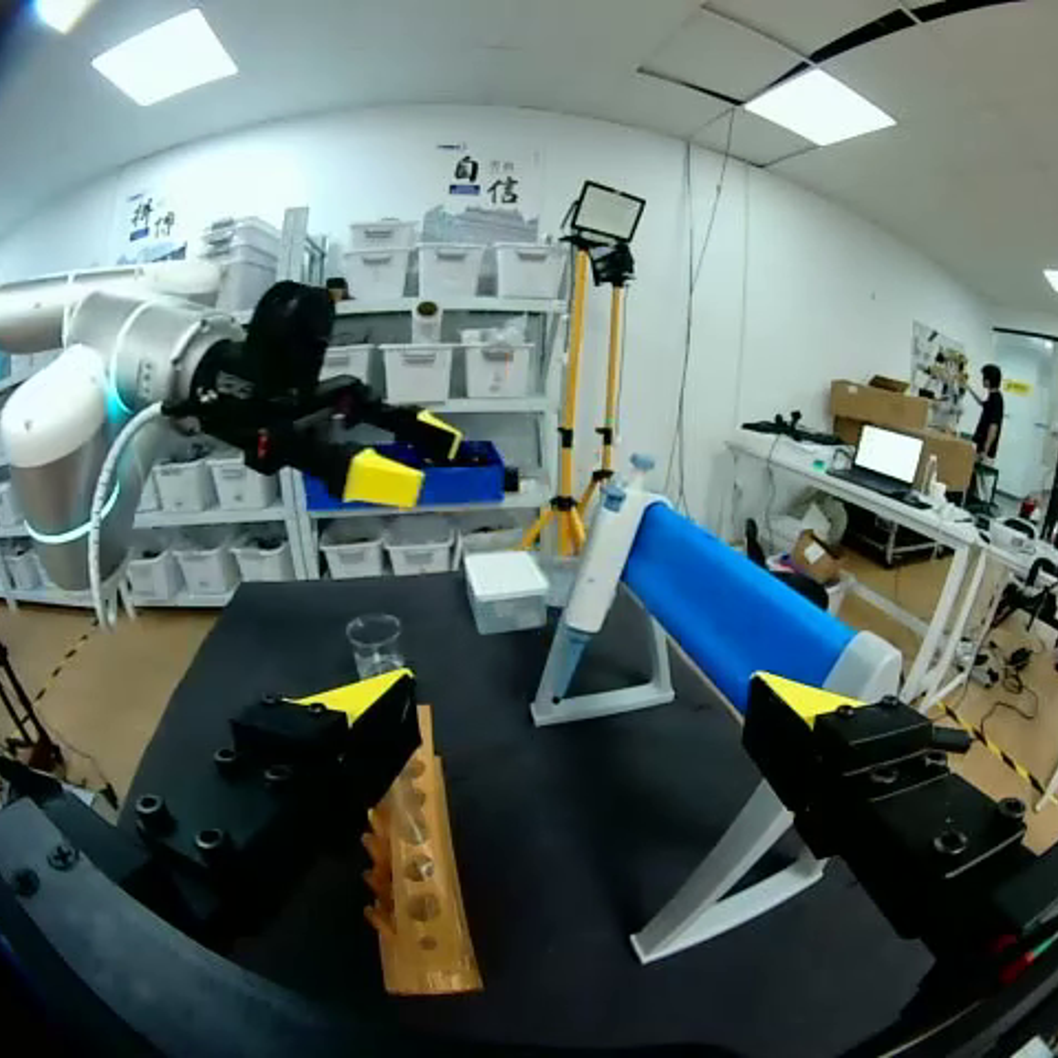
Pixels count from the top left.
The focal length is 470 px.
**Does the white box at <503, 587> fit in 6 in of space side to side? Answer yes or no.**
Yes

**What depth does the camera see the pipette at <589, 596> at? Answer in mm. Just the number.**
362

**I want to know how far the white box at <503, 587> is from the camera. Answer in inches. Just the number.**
25.0

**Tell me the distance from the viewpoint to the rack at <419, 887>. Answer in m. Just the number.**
0.201

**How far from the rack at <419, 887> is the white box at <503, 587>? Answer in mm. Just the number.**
451

